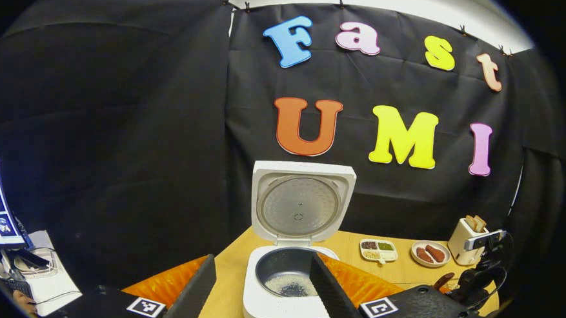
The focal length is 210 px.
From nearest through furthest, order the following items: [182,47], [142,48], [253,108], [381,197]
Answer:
[142,48], [182,47], [381,197], [253,108]

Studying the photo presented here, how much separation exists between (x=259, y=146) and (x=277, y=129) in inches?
5.03

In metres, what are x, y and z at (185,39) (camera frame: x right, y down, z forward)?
(-0.409, -0.602, 0.676)

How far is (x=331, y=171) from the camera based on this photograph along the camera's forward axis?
1.353 feet

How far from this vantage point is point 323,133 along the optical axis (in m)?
0.909

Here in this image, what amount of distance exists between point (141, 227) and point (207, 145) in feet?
1.657

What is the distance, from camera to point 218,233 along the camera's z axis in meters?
0.989

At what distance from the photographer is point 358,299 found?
0.076m

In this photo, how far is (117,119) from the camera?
20.83 inches

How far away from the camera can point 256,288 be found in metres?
0.308

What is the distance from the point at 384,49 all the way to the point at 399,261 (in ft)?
3.337

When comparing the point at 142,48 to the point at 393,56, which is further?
the point at 393,56

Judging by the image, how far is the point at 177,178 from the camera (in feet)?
2.552

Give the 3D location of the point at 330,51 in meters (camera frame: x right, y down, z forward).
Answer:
(0.234, -0.581, 0.843)

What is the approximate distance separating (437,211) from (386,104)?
0.636 m

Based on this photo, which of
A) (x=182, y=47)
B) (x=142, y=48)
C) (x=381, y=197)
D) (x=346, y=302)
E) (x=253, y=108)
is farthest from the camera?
(x=253, y=108)

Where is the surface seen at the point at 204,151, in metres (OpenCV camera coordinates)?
(-0.353, -0.042, 0.879)

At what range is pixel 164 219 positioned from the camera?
2.389ft

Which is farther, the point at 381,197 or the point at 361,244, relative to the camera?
the point at 381,197

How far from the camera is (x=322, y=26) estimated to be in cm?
82.2

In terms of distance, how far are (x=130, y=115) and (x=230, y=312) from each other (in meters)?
0.762

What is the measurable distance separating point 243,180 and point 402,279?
2.822 ft

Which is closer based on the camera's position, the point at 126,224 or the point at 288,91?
the point at 126,224
